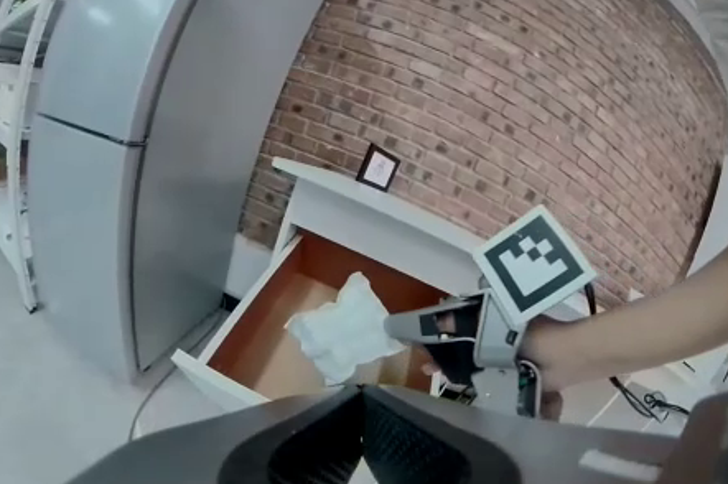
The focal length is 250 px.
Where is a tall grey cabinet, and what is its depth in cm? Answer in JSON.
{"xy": [170, 96], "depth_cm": 34.8}
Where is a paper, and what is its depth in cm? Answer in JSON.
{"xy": [343, 326], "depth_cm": 27.1}
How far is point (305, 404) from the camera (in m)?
0.089
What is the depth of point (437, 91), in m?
0.740
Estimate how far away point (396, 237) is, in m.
0.375
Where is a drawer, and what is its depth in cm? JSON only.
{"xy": [272, 318], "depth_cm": 42.0}
